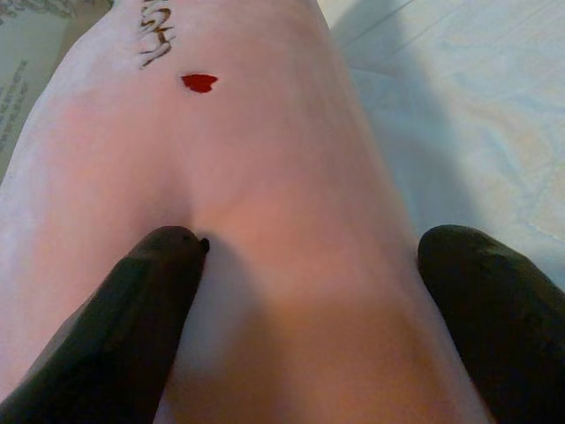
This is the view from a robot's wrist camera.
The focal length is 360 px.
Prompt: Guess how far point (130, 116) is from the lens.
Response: 0.115 metres

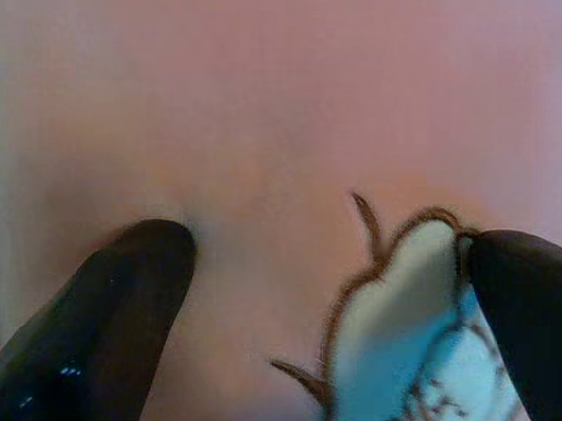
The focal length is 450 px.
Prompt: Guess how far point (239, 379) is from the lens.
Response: 0.095 metres

